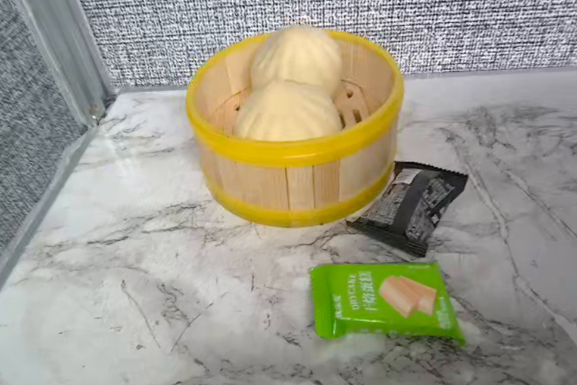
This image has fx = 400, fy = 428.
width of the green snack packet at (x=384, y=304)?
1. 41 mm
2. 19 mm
1

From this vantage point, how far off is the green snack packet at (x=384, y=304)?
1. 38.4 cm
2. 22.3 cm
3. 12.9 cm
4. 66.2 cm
2

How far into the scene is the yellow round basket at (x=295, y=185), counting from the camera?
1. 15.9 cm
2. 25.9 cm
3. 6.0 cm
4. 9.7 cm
2

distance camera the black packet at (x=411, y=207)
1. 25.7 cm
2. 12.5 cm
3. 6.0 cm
1

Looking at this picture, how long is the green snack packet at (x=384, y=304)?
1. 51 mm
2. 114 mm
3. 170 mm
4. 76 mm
4

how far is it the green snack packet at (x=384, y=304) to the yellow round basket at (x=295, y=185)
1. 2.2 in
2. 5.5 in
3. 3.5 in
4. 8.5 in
3

